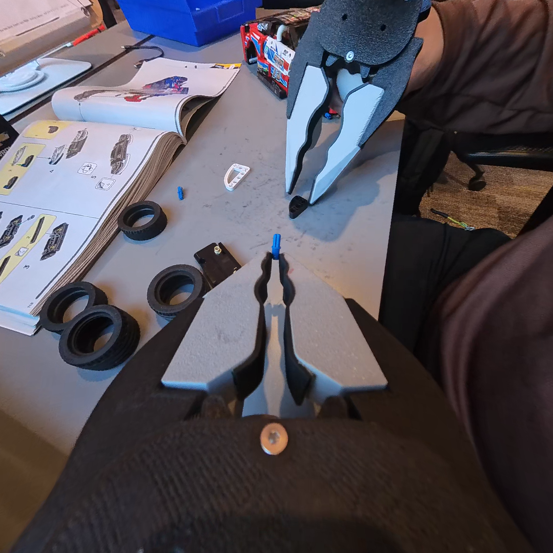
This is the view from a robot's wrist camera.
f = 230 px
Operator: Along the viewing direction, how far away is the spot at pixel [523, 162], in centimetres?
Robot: Roughly 26 centimetres.
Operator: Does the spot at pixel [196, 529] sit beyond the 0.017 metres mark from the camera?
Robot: Yes
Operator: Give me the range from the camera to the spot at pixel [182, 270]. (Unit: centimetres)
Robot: I'd say 18 centimetres.
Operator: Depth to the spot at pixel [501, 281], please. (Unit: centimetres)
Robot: It's 18 centimetres away.
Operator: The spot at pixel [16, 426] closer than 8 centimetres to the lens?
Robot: No
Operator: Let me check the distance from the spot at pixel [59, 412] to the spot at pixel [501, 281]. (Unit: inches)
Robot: ~13 inches
